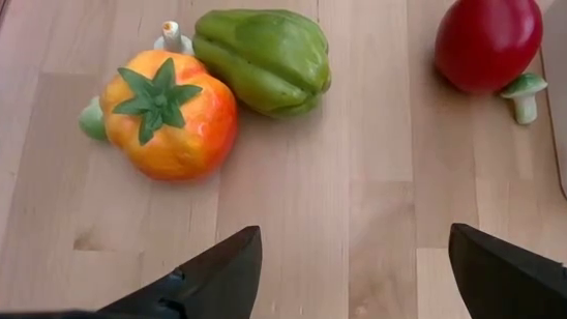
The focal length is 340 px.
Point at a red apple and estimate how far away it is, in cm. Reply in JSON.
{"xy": [488, 41], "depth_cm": 22.1}
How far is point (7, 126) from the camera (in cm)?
24.3
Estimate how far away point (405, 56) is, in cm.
27.4
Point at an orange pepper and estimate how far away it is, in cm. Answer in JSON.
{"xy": [171, 114], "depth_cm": 18.7}
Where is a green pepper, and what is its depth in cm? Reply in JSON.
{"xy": [264, 57], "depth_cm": 20.7}
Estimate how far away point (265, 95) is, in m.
0.21
